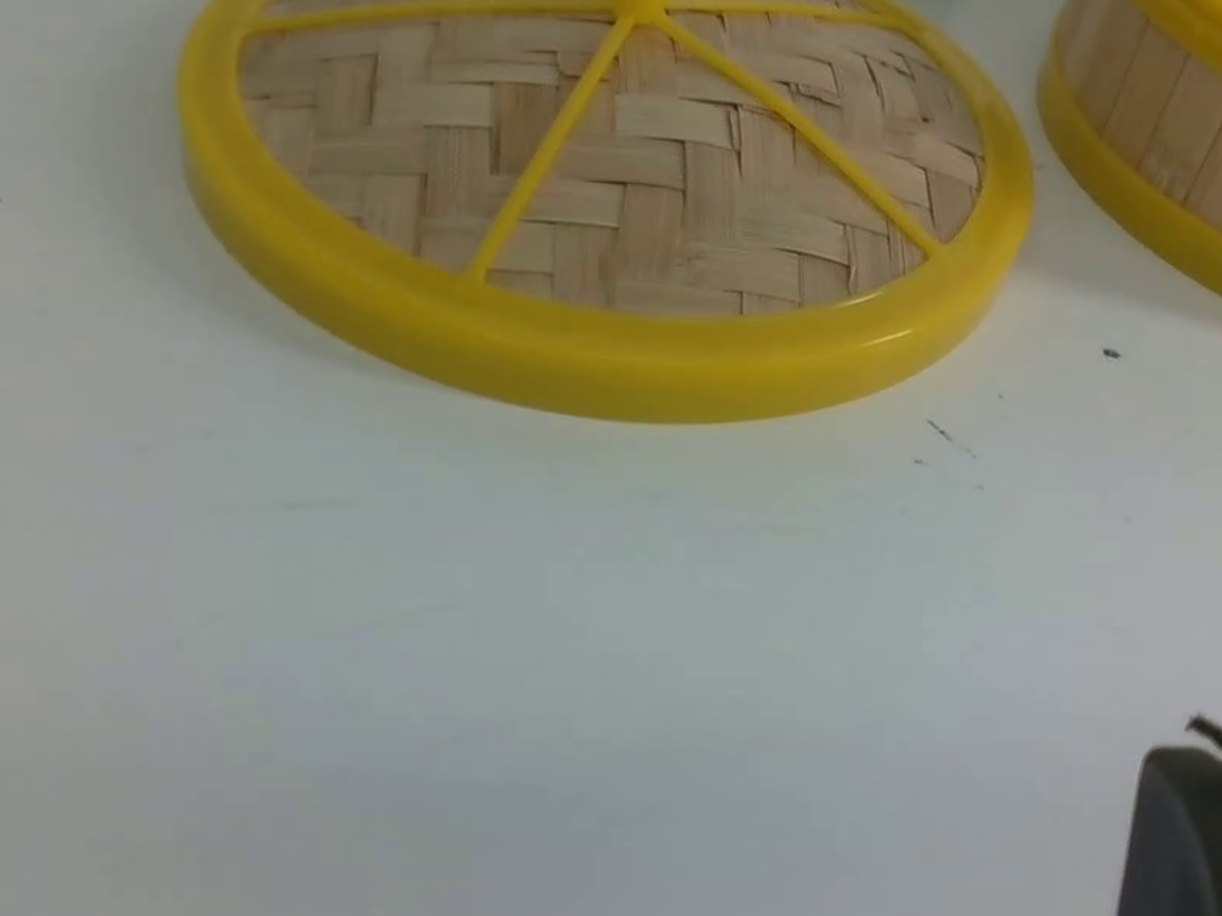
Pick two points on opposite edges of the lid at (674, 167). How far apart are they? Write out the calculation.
Physical size ≈ 20.3 cm
Edges: (233, 167), (1029, 167)
Apparent size = 1029 - 233 = 796 px
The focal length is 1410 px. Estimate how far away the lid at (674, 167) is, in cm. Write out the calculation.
Depth = focal length · physical size / apparent size = 1410 · 20.3 / 796 = 36.0 cm
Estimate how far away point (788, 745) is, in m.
0.252
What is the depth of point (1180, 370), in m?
0.352
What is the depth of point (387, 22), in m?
0.354
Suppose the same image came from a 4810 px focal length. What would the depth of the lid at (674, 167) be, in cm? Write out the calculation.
Depth = focal length · physical size / apparent size = 4810 · 20.3 / 796 = 122.7 cm
